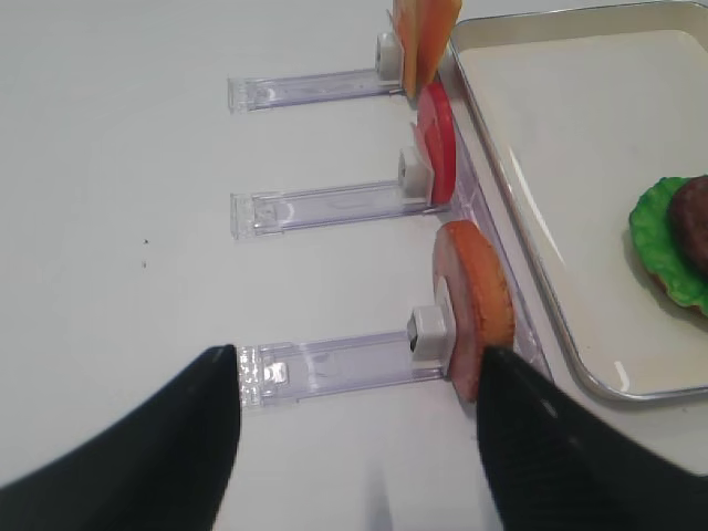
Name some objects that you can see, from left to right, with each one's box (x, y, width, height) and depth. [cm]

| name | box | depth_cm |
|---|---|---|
| clear plastic rail | [227, 32, 177, 82] | 48.4 |
| clear plastic rail | [231, 180, 217, 60] | 40.3 |
| clear plastic rail | [238, 331, 204, 76] | 33.0 |
| orange toy cheese slice | [393, 0, 26, 98] | 43.7 |
| orange toy cheese slice | [417, 0, 44, 87] | 41.4 |
| toy burger bun | [434, 220, 82, 182] | 24.8 |
| metal tray | [451, 2, 257, 400] | 45.9 |
| clear plastic rail | [451, 123, 100, 256] | 40.2 |
| toy burger bun | [629, 176, 79, 140] | 36.1 |
| green toy lettuce | [629, 177, 79, 139] | 35.8 |

